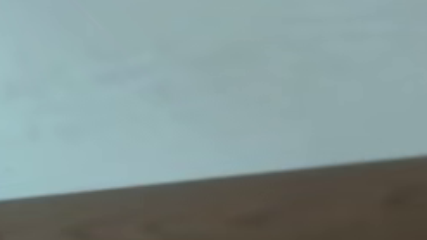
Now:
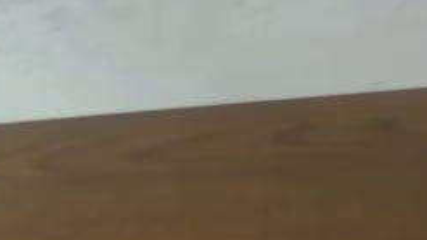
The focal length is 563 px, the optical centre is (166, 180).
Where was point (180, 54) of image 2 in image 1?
[284, 118]
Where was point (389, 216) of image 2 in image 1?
out of view
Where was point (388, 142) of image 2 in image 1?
out of view
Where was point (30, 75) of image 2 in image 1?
[138, 143]
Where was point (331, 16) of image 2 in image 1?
out of view
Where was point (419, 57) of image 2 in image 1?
out of view
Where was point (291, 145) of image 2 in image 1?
[403, 208]
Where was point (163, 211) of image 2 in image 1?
out of view
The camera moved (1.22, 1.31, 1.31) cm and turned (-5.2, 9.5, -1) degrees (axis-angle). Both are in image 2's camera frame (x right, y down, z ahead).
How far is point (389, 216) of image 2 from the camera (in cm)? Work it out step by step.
Match in image 1: out of view, so can't triangulate
Estimated depth ~ 40.7 cm
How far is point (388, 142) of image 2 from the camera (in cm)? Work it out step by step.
Match in image 1: out of view, so can't triangulate
Estimated depth ~ 49.9 cm
